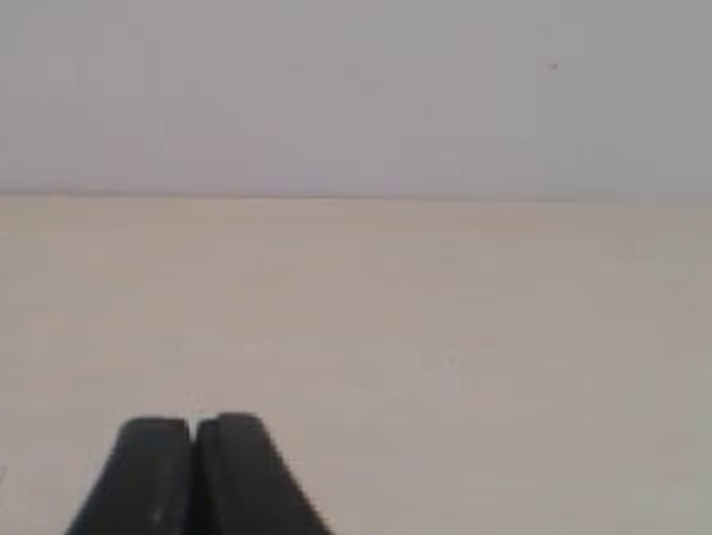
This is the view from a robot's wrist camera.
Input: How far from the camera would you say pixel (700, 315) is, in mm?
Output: 586
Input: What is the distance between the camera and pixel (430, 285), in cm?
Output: 60.4
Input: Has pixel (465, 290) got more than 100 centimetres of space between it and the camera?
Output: no
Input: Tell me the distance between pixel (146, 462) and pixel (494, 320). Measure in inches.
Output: 18.9
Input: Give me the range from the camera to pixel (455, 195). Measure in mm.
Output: 694
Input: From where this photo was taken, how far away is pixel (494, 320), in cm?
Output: 57.7
